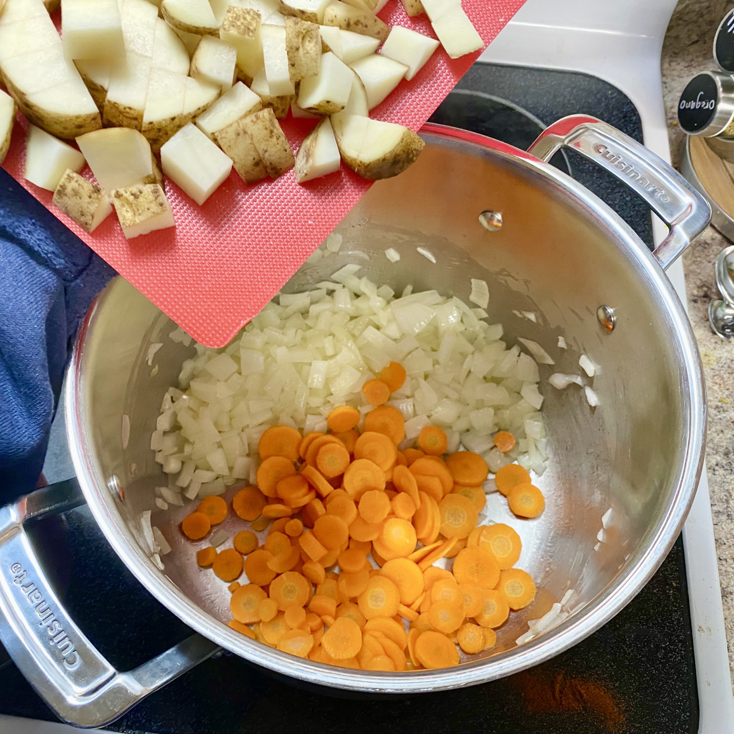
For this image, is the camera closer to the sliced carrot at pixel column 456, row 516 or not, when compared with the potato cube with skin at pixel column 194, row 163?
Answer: No
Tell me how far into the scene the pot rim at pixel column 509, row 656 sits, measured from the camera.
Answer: 30.2 cm.
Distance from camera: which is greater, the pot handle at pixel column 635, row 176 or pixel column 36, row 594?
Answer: The farther one is the pot handle at pixel column 635, row 176.
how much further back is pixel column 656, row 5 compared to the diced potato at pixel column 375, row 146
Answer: 15.6 cm.
